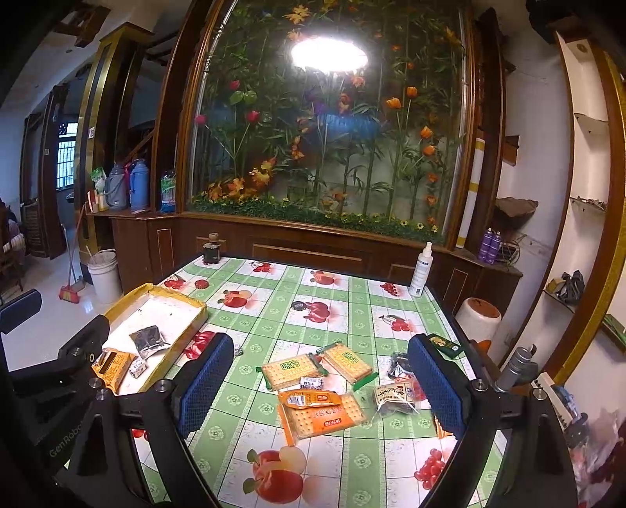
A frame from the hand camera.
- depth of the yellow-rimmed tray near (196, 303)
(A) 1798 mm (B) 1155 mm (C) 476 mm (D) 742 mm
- C
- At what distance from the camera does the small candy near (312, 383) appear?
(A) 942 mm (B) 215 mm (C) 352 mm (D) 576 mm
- C
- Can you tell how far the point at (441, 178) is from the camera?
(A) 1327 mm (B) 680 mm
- A
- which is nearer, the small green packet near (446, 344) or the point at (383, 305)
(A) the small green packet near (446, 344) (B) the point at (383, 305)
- A
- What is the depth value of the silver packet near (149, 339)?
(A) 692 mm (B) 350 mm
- B
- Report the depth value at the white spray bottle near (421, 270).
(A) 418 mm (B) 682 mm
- B
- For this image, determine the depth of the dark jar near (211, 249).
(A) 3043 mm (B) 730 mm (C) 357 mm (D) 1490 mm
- B
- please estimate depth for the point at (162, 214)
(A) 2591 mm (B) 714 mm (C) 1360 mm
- C
